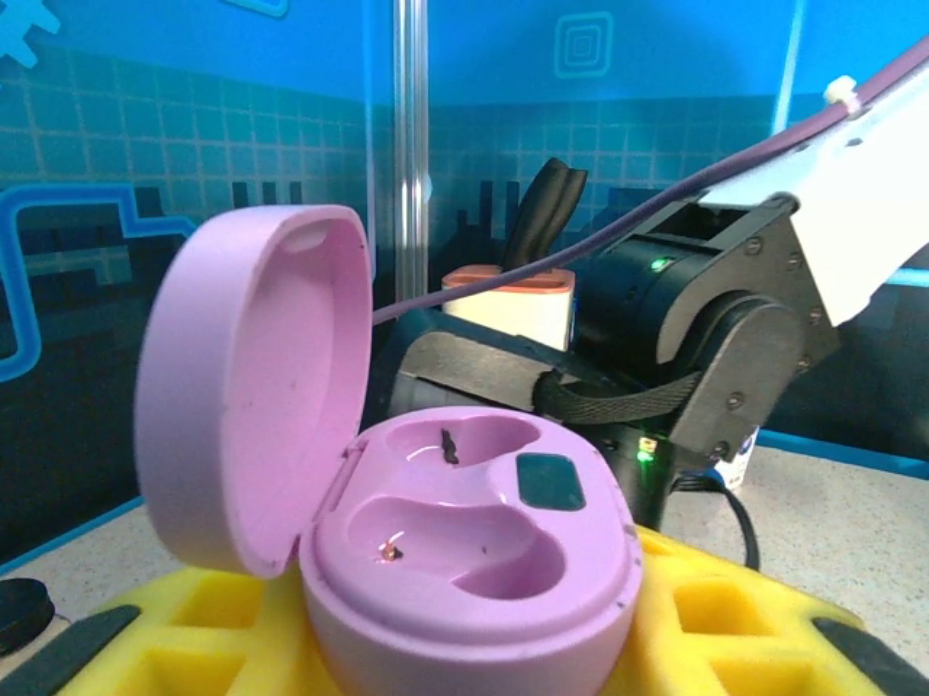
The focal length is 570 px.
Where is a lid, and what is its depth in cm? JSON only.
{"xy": [256, 348], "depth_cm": 6.5}
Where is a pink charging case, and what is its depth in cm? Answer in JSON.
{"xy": [462, 543], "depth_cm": 6.8}
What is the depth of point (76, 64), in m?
0.470
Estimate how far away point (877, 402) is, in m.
0.671
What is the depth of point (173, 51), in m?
0.542
